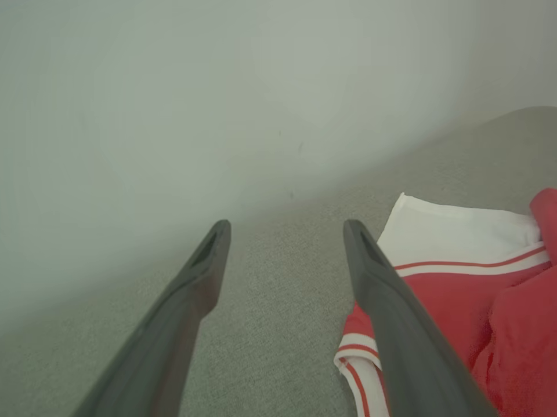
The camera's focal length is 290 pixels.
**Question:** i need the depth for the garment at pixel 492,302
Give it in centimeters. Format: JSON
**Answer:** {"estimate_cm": 22.0}

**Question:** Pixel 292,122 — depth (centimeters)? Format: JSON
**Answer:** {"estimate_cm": 41.4}

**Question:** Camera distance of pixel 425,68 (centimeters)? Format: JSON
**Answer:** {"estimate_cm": 45.6}

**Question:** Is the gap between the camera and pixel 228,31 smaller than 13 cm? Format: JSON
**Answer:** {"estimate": false}

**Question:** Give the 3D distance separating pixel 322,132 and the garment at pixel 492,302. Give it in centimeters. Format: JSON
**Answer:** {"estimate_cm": 31.3}

